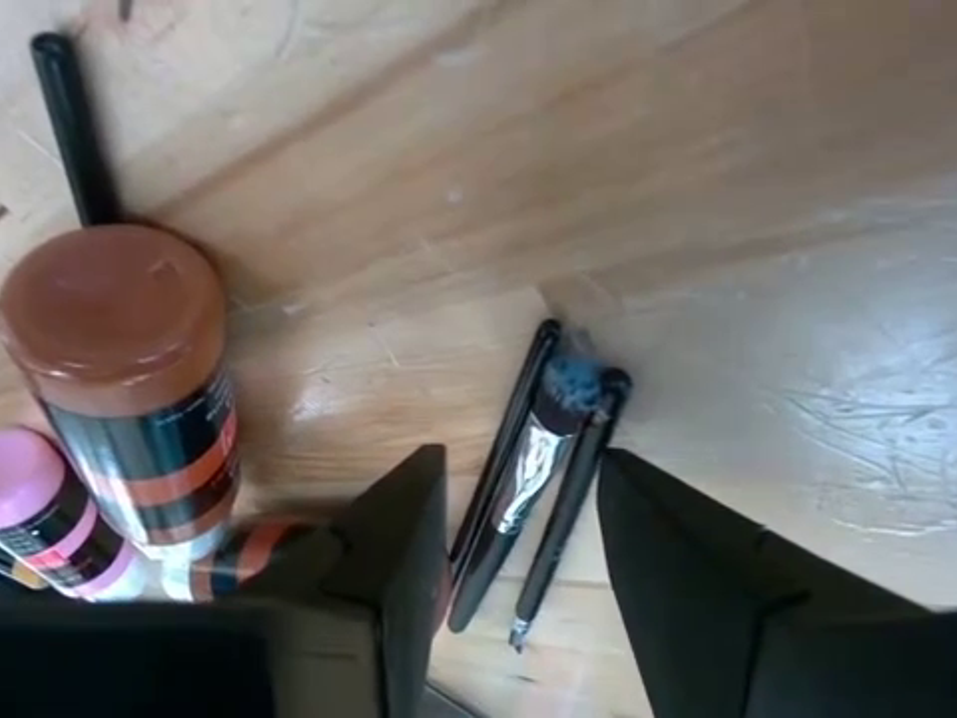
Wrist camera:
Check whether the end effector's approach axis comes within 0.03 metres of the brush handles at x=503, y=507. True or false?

True.

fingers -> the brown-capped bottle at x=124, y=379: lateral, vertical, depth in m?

left: 0.063; up: 0.018; back: 0.004

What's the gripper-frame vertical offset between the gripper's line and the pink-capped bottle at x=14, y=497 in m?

down: 0.062

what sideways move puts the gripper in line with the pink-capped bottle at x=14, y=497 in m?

left: 0.160

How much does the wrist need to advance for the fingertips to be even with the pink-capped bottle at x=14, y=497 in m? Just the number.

0.089

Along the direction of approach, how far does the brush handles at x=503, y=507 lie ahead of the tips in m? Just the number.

0.016

